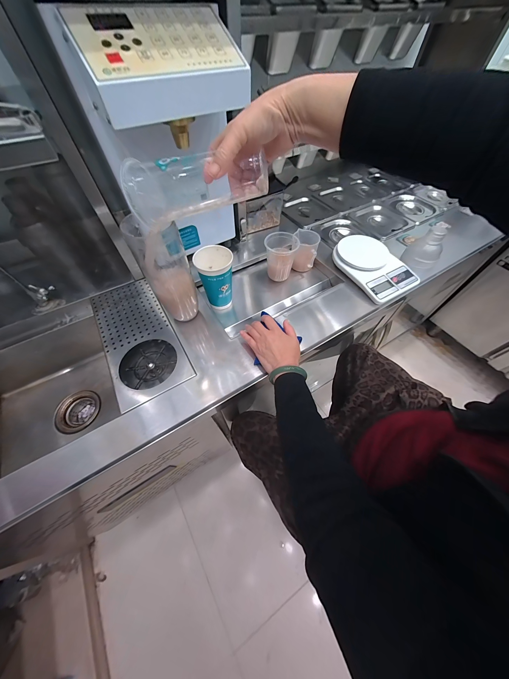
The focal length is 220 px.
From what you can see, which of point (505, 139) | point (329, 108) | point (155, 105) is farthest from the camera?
point (155, 105)

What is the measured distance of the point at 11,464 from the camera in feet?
1.633

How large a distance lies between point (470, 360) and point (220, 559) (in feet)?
5.151

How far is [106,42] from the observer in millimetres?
269

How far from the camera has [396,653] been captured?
0.507ft

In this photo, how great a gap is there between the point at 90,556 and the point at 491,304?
198.1 cm

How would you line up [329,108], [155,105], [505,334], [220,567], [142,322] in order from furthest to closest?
[505,334], [220,567], [142,322], [155,105], [329,108]

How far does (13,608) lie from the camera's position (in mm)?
697

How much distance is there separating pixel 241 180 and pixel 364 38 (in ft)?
1.839

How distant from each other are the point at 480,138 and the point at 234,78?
1.096ft

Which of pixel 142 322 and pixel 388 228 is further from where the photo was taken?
pixel 388 228

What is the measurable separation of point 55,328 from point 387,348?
150.0 centimetres

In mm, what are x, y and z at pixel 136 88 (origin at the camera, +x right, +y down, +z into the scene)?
(-151, -320, 279)

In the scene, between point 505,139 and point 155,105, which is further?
point 155,105

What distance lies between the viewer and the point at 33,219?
478 mm

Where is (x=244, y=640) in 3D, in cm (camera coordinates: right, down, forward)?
(-3.2, 97.4, 70.9)

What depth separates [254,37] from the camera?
39.8cm

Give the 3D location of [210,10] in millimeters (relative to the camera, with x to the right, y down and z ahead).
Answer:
(-64, -478, 318)

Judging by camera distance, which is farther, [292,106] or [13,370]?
[13,370]

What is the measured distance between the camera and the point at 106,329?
505mm

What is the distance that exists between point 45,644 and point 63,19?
1.500 m

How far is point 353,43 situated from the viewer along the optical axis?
1.695 ft

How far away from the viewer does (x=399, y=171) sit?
0.255 m
